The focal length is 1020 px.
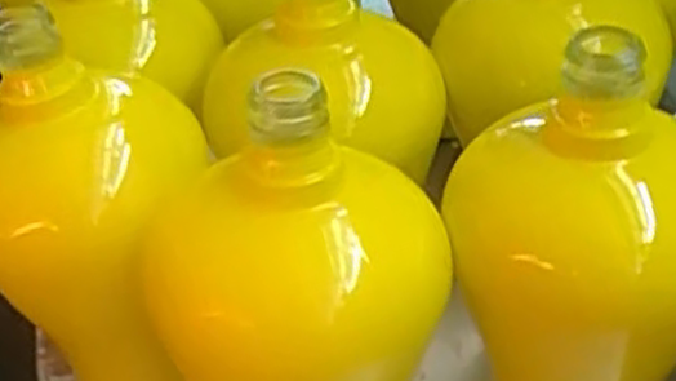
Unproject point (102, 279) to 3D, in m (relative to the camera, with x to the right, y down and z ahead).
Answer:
(-0.086, 0.033, 0.372)

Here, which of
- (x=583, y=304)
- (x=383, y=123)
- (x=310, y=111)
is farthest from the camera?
(x=383, y=123)

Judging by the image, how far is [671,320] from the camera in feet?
1.194

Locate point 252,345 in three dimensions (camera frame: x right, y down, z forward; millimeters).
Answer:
(-30, 54, 353)

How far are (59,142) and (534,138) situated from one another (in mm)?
178

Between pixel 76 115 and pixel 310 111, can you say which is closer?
pixel 310 111

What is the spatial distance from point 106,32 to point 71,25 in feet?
0.057

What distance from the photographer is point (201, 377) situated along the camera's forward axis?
1.199ft

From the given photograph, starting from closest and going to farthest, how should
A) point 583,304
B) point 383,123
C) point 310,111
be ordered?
point 310,111
point 583,304
point 383,123

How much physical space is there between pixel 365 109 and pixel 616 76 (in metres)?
0.129

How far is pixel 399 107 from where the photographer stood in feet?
1.461

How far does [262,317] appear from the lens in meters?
0.350

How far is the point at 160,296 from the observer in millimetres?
360

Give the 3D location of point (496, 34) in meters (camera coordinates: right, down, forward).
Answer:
(0.072, -0.071, 0.466)

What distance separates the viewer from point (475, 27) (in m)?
0.468

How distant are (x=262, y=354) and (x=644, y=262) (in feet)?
0.442

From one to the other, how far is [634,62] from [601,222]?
5.4 centimetres

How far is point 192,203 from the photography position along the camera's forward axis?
0.358m

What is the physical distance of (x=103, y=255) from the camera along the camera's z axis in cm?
37.3

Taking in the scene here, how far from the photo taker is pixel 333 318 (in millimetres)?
345

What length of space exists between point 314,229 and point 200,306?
0.050 metres

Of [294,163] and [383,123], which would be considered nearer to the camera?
[294,163]

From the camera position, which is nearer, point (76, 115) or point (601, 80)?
point (601, 80)
